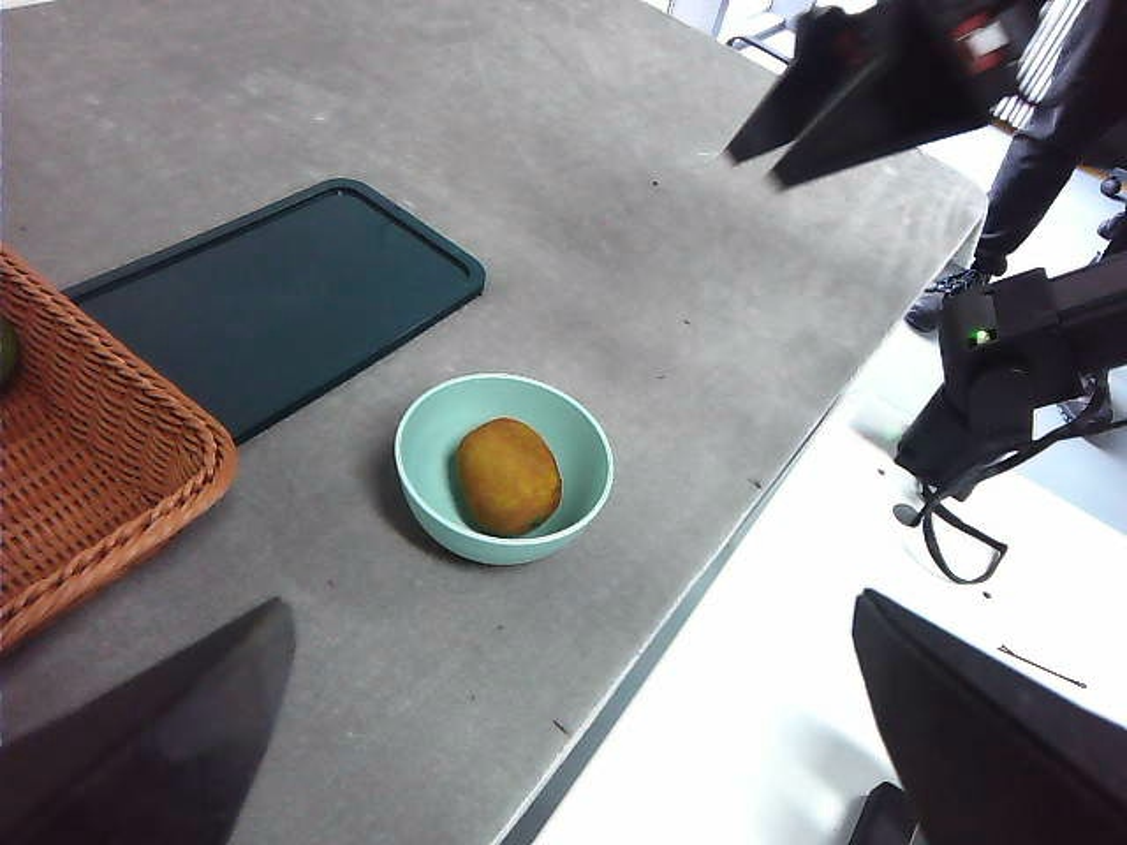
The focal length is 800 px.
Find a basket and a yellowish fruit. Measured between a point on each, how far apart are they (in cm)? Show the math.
Basket: at (88, 460), depth ≈ 42.7 cm
Yellowish fruit: at (509, 474), depth ≈ 44.4 cm
Offset across the image ≈ 22.2 cm
Depth offset = 44.4 − 42.7 = 1.7 cm
Total distance = √(offset across the image² + depth offset²) = √(22.2² + 1.7²) = 22.3 cm
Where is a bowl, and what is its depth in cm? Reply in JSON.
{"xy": [423, 463], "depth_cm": 46.4}
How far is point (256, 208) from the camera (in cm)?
61.2
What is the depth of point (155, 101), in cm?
67.5
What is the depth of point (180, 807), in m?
0.094
